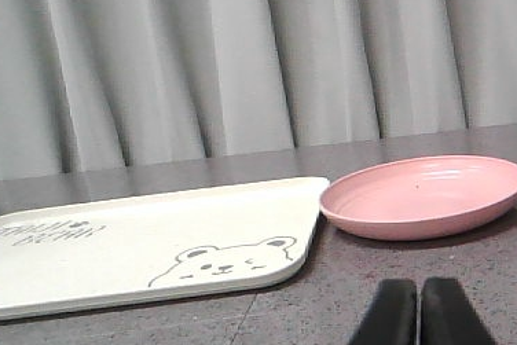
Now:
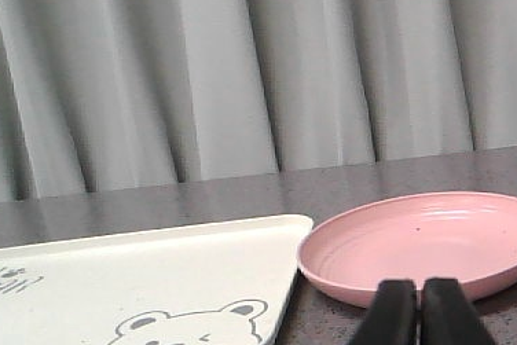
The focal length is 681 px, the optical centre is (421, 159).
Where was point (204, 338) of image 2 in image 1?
[248, 261]
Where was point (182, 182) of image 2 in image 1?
[209, 157]
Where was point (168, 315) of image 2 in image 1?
[216, 248]
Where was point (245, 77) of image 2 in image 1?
[265, 63]
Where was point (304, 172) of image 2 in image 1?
[317, 147]
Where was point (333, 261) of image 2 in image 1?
[349, 208]
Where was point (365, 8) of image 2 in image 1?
[370, 3]
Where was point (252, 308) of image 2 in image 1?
[284, 242]
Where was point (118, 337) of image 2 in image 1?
[179, 263]
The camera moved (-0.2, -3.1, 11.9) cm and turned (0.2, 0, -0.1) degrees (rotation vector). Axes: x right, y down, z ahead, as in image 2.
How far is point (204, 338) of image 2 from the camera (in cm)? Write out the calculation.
Match in image 1: (248, 261)
Lens distortion: small
Corrected for the turn = (248, 261) rotated by (-0.2, 0, 0.1) degrees = (248, 263)
Disparity in y = 263 - 338 = -75 px
Pixels from centre = 263 - 159 = 104 px
Depth = (focal length * move down - pixels from centre * move ahead) / disparity = (681 * (-3.1) - 104 * 11.9) / (-75) = (-2111.1 - 1237.6) / (-75) = -3348.7 / (-75) = 44.6 cm
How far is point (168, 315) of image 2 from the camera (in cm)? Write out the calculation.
Match in image 1: (216, 248)
Lens distortion: small
Corrected for the turn = (216, 248) rotated by (-0.2, 0, 0.1) degrees = (216, 250)
Disparity in y = 250 - 315 = -65 px
Pixels from centre = 250 - 159 = 91 px
Depth = (focal length * move down - pixels from centre * move ahead) / disparity = (681 * (-3.1) - 91 * 11.9) / (-65) = (-2111.1 - 1082.9) / (-65) = -3194 / (-65) = 49.1 cm
